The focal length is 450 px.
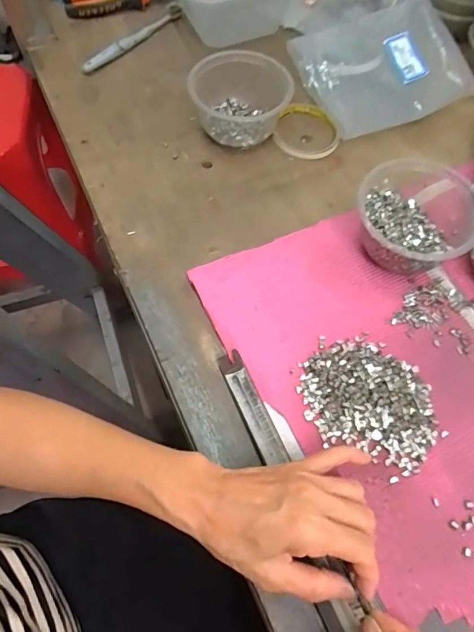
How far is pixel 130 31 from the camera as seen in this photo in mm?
617

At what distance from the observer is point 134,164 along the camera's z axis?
51.3 centimetres

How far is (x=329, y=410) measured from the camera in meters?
0.382

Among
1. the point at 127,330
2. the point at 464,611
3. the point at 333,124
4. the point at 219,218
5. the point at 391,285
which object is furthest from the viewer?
the point at 127,330

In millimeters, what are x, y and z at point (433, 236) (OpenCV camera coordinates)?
(190, -77, 436)

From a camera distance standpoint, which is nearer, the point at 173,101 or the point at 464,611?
the point at 464,611

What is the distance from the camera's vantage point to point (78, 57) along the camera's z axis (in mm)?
572

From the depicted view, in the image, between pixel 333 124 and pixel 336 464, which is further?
pixel 333 124

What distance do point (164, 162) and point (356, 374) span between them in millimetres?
321

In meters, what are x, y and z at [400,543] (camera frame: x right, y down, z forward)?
(0.125, 0.173, 0.343)

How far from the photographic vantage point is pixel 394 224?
423 millimetres

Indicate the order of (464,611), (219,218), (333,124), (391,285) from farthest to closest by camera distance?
1. (333,124)
2. (219,218)
3. (391,285)
4. (464,611)

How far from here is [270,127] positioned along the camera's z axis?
532mm

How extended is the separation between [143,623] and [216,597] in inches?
3.42

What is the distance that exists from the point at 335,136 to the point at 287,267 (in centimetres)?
20.1

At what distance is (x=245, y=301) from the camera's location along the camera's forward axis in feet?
1.407

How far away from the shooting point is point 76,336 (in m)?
1.165

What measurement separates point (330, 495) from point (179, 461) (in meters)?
0.109

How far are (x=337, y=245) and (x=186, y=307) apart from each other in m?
0.169

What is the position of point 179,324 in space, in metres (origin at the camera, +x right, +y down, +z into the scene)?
(-0.055, 0.008, 0.431)

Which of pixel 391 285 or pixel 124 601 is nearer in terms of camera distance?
pixel 391 285

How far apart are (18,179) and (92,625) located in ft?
2.655

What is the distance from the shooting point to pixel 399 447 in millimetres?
372
